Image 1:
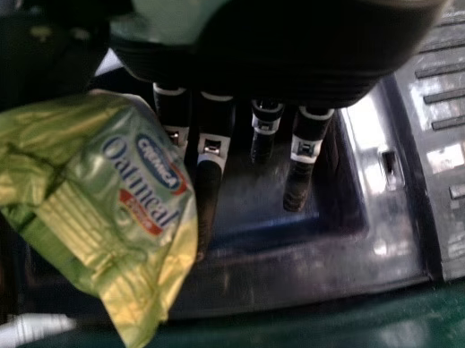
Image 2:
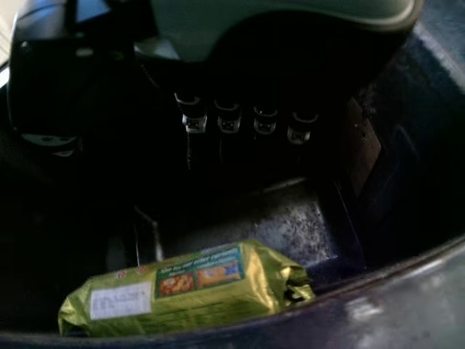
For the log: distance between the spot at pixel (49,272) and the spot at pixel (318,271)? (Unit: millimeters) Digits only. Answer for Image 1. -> 229
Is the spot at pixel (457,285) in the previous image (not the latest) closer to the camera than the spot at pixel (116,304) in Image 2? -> no
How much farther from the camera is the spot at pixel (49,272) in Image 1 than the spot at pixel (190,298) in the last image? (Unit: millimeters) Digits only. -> 145
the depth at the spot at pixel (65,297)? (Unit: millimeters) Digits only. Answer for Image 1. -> 243
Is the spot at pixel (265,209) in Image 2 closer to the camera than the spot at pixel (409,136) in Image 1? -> no
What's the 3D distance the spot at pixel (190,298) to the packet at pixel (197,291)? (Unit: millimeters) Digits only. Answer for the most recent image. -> 5
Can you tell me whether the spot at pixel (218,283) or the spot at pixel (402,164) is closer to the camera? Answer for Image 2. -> spot at pixel (218,283)
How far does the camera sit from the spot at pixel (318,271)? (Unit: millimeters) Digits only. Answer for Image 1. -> 205
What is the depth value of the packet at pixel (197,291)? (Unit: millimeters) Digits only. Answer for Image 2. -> 116
